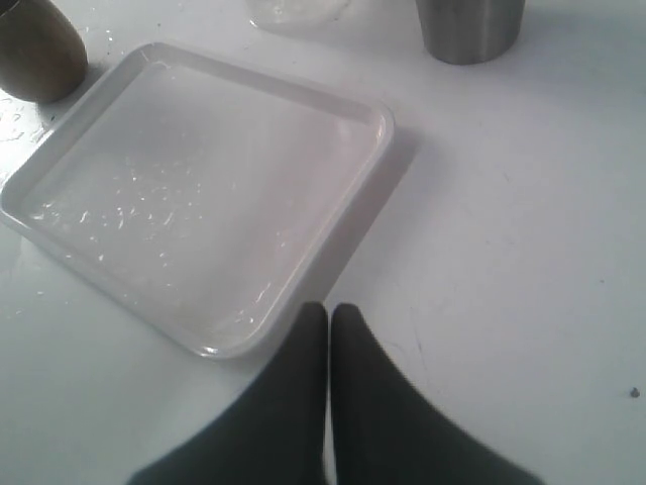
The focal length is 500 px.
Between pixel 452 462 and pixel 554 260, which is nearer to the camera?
pixel 452 462

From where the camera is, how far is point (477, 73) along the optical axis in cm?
31.8

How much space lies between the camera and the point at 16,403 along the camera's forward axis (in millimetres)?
276

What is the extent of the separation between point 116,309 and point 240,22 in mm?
252

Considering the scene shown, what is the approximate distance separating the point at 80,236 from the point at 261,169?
0.128 metres

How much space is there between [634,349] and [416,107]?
7.01 inches

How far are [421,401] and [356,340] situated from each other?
0.022m

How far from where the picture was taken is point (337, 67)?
0.355m

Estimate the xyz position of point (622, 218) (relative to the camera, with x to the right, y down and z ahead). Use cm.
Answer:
(14.7, -0.1, 24.6)

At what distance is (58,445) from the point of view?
257mm

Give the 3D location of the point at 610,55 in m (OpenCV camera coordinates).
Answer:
(0.172, -0.099, 0.300)

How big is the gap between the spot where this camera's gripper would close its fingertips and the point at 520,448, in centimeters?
13.2

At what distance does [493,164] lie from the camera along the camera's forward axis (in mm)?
280

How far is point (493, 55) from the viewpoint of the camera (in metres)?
0.318

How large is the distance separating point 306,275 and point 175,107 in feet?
0.613

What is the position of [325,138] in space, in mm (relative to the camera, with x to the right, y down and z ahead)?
(2, -53, 319)

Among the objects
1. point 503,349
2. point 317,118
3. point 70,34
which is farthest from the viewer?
point 70,34

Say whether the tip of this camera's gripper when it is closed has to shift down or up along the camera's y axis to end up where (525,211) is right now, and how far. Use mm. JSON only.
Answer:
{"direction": "up", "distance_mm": 39}

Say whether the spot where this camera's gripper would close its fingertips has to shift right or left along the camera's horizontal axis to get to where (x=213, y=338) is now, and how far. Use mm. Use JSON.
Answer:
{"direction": "left", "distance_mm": 59}

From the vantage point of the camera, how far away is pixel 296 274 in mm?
264

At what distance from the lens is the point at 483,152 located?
28.6 cm

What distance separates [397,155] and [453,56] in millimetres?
79

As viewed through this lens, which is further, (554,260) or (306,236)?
(306,236)

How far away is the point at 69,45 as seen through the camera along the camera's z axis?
1.296ft

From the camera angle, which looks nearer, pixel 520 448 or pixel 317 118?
pixel 520 448

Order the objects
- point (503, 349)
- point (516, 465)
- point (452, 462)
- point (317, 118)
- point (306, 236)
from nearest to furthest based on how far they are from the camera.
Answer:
1. point (452, 462)
2. point (516, 465)
3. point (503, 349)
4. point (306, 236)
5. point (317, 118)

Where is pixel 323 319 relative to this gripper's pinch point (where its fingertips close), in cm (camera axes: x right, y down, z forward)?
(-0.1, -1.3, -1.3)
